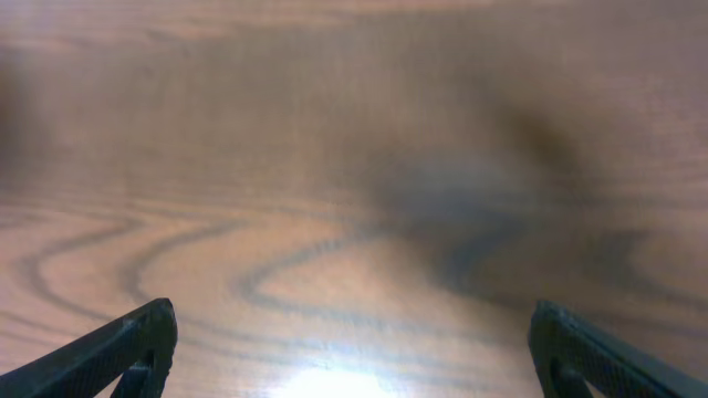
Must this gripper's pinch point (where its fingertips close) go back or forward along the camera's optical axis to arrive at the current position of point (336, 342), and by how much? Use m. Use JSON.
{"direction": "forward", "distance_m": 0.134}

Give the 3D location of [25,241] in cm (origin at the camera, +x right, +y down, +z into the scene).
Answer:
(-27.2, 3.7, 29.7)

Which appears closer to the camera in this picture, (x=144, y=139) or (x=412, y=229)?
(x=412, y=229)

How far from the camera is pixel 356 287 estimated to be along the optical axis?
0.779ft

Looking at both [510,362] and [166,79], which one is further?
[166,79]

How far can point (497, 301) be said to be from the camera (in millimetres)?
220

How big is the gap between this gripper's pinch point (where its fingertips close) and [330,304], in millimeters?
147

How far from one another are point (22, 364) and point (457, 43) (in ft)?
1.339

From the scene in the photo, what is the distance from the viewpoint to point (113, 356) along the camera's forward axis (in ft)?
0.234

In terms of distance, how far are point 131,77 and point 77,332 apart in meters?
0.221

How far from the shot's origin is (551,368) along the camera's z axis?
86 mm

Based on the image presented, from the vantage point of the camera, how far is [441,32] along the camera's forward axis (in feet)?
0.932

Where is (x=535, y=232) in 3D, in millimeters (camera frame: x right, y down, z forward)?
(118, 23, 228)

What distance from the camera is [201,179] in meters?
0.284

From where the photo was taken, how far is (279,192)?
26.8 centimetres

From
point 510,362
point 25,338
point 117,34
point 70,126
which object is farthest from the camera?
point 117,34

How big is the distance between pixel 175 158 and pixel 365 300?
193 mm

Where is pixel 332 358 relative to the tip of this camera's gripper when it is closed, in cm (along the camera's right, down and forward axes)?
(-1.1, 6.8, 13.2)

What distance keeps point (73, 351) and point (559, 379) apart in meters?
0.103

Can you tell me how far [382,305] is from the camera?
231 mm

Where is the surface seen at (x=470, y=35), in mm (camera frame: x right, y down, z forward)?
(94, -126, 278)

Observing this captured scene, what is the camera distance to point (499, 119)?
0.833 ft

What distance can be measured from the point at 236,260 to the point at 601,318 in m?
0.235

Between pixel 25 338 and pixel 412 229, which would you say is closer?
pixel 412 229

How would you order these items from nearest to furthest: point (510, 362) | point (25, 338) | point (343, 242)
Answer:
point (510, 362) → point (343, 242) → point (25, 338)

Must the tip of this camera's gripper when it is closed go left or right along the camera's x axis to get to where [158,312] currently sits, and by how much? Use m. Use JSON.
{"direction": "left", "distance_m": 0.047}

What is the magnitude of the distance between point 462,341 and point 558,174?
0.410ft
